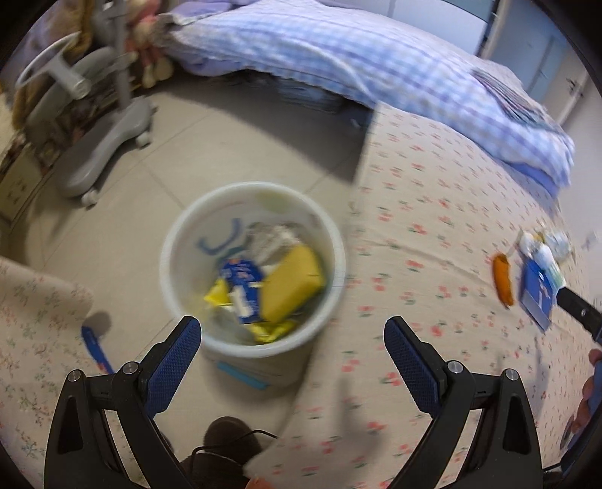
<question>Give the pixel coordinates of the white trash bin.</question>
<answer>(181,240)</answer>
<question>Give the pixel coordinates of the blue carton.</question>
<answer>(243,282)</answer>
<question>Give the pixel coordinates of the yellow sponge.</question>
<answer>(292,280)</answer>
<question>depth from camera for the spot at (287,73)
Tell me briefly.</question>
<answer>I'd estimate 53cm.</answer>
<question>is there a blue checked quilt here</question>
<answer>yes</answer>
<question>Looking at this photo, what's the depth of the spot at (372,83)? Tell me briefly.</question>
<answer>It's about 40cm away.</answer>
